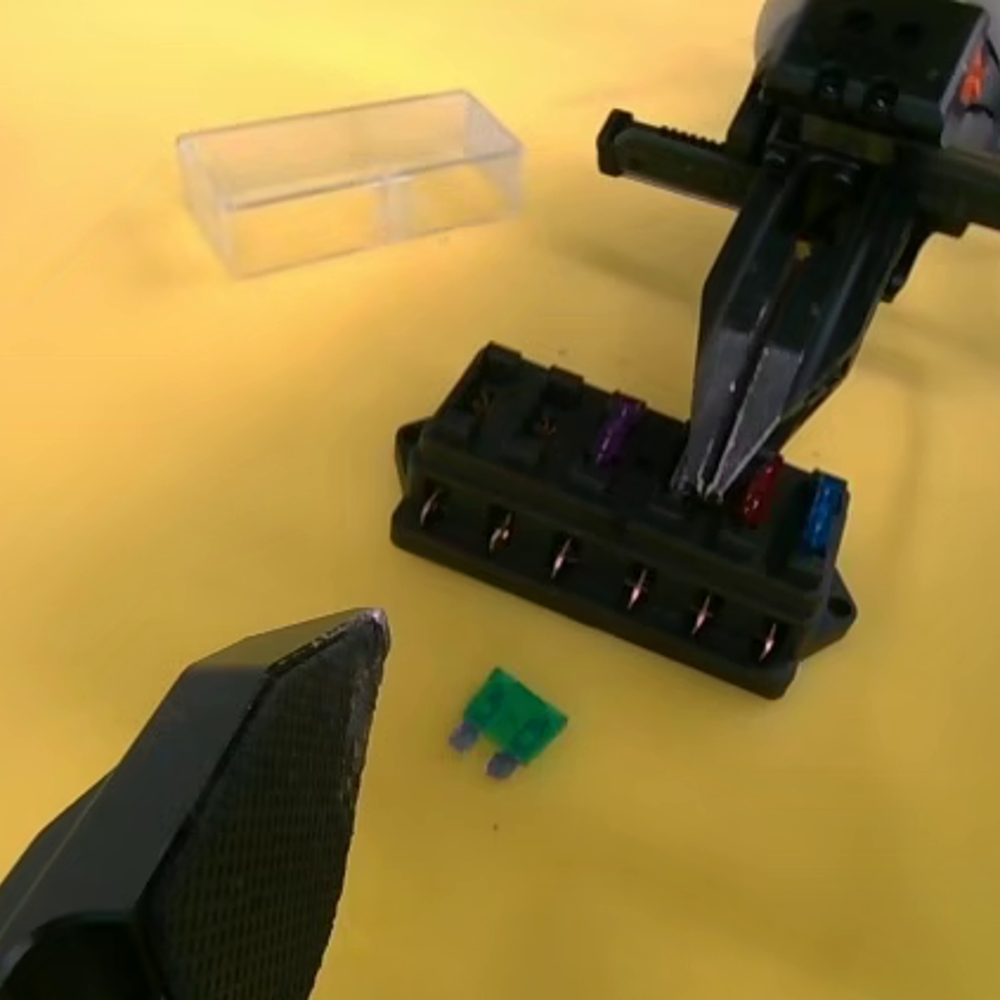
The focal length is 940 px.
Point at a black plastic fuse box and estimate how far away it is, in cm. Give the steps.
Pixel: (622, 514)
Edge pixels: (586, 622), (671, 416)
Span in pixels = sqrt((671 - 586)**2 + (622 - 416)**2) = 223 px
Physical span ~ 4.8 cm
Distance from the camera = focal length * physical span / span in pixels = 940 * 4.8 / 223 = 20.2 cm
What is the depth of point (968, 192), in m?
0.187
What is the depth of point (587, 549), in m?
0.194
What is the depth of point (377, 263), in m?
0.271
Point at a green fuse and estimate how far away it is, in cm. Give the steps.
Pixel: (511, 719)
Edge pixels: (471, 700), (538, 753)
Span in pixels = sqrt((538 - 471)**2 + (753 - 700)**2) = 85 px
Physical span ~ 1.7 cm
Distance from the camera = focal length * physical span / span in pixels = 940 * 1.7 / 85 = 18.8 cm
